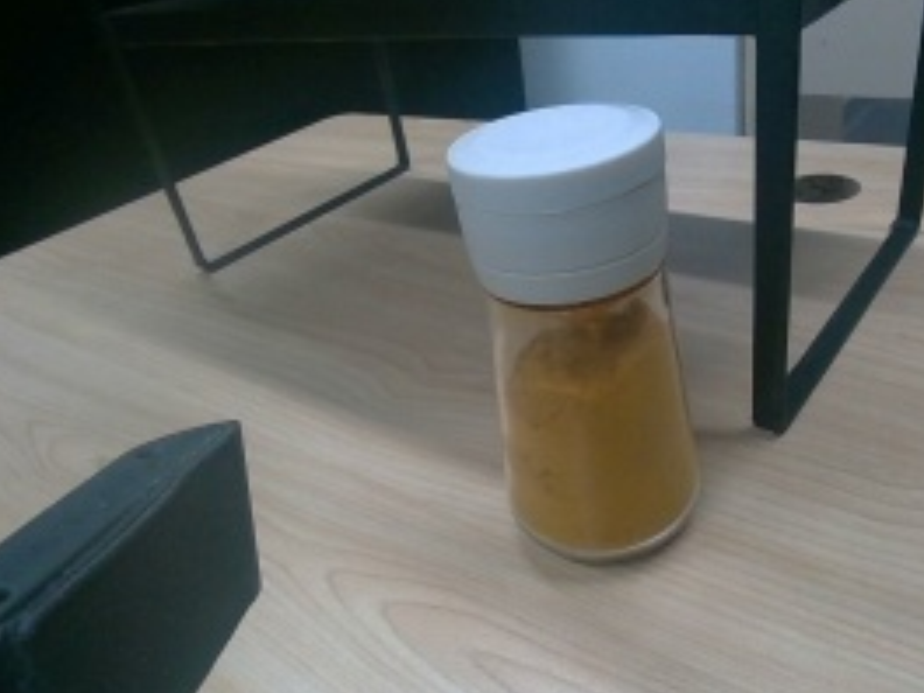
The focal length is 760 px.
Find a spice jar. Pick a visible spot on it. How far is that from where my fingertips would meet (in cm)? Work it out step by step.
Where the fingertips would meet: pixel (611, 454), depth ≈ 11.2 cm
Spice jar: pixel (561, 166), depth ≈ 19.9 cm
Ahead = object depth − fingertip depth = 19.9 − 11.2 = 8.7 cm
Right of the fingertips ≈ -0.6 cm
Down from the fingertips ≈ -6.9 cm
Distance = √(ahead² + right² + down²) = √(8.7² + (-0.6)² + (-6.9)²) = 11.1 cm
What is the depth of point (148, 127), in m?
0.508
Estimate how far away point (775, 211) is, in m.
0.263
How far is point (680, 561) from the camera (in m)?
0.278
